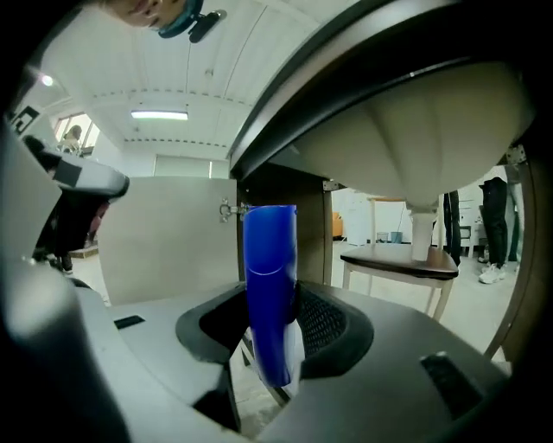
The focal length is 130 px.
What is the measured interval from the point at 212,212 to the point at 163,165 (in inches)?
170.19

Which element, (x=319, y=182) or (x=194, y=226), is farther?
(x=319, y=182)

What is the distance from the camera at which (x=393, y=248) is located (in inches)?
16.41

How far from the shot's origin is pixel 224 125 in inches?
103.77

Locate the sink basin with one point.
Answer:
(414,146)

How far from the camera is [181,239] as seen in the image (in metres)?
0.25

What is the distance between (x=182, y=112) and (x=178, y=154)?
5.955 ft

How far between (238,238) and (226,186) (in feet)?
0.43

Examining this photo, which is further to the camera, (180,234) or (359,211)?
(359,211)

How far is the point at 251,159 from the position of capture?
23.4 centimetres

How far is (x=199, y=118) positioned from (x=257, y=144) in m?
3.39

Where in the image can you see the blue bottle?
(269, 277)

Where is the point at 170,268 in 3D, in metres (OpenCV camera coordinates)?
(-0.246, 0.115, 0.244)

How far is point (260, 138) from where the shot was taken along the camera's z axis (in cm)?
18.5

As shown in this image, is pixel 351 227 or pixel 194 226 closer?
pixel 194 226

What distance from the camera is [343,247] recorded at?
2.15 m

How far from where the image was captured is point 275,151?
7.06 inches

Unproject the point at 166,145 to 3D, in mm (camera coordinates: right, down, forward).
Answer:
(-3131, -2097, 2752)

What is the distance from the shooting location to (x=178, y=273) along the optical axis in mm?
250
